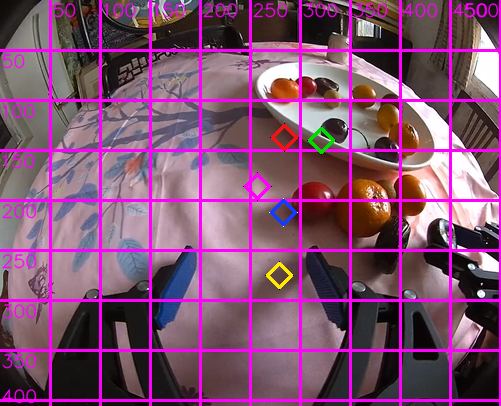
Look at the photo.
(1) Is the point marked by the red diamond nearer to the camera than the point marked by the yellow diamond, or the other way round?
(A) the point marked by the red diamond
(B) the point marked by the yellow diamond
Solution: (B)
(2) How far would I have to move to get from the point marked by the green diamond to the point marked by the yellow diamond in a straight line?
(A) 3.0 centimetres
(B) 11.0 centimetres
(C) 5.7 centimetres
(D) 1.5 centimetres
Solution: (B)
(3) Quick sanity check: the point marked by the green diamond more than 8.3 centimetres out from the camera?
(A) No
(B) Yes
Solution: (B)
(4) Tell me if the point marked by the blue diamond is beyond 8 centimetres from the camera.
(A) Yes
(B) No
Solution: (A)
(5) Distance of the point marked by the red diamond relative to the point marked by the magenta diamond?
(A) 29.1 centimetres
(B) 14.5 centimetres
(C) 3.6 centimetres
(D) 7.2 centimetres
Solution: (D)
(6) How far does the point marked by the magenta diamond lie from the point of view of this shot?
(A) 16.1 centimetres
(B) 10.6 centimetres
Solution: (A)
